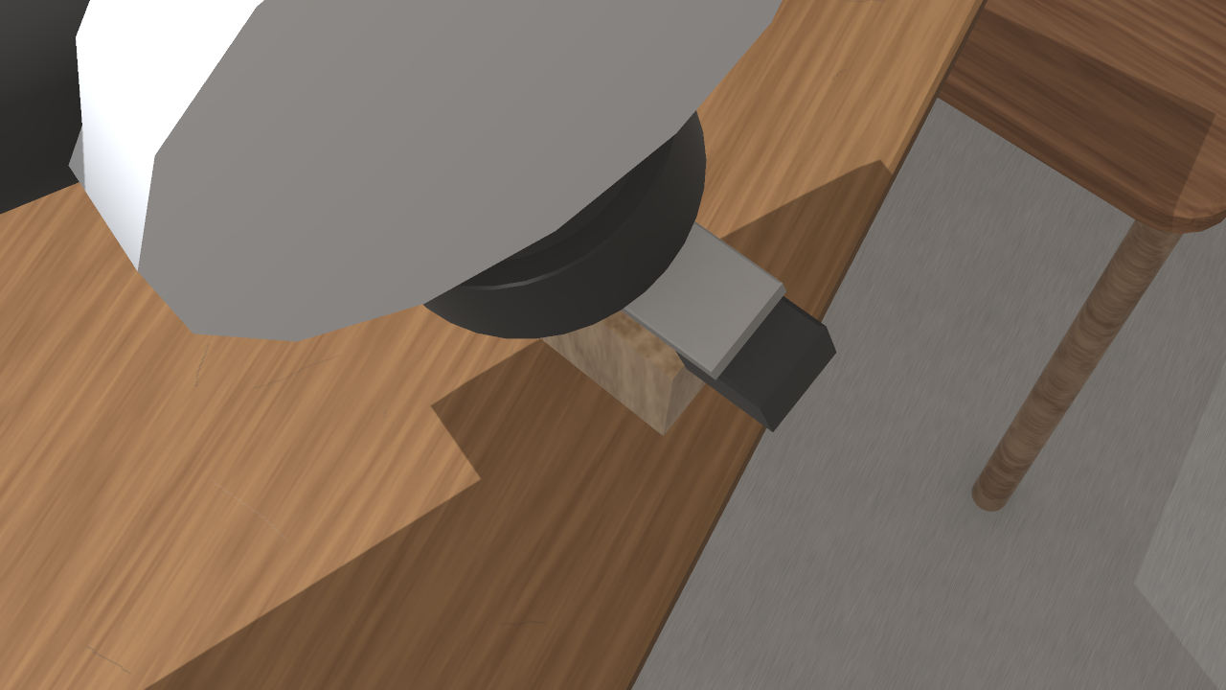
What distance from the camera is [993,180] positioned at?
5.811 ft

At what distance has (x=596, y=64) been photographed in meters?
0.285

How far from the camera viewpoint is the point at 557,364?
0.641 m

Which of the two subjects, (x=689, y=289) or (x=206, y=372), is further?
(x=206, y=372)

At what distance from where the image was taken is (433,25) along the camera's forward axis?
252mm

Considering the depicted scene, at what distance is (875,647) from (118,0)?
1392 millimetres

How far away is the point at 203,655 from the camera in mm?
593

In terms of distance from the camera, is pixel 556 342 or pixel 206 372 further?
pixel 206 372

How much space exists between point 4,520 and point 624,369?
0.218 m

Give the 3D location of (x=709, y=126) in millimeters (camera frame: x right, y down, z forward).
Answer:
(30, -68, 682)

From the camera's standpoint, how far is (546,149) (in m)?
0.297

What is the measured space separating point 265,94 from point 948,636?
140.2 centimetres

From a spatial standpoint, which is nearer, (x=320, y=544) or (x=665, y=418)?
(x=665, y=418)

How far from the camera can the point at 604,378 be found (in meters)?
0.523

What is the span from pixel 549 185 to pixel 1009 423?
140.6 cm

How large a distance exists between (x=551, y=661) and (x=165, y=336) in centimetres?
14.8

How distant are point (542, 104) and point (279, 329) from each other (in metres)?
0.047

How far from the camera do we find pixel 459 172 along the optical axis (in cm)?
28.7

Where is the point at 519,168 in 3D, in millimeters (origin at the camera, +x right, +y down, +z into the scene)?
(-13, -24, 297)

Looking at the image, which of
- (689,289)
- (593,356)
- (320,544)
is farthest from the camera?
(320,544)

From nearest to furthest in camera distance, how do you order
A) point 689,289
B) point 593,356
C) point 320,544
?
point 689,289 → point 593,356 → point 320,544

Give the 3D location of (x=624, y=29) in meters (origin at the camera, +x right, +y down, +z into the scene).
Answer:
(0.001, -0.041, 0.282)

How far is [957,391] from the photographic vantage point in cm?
168.4
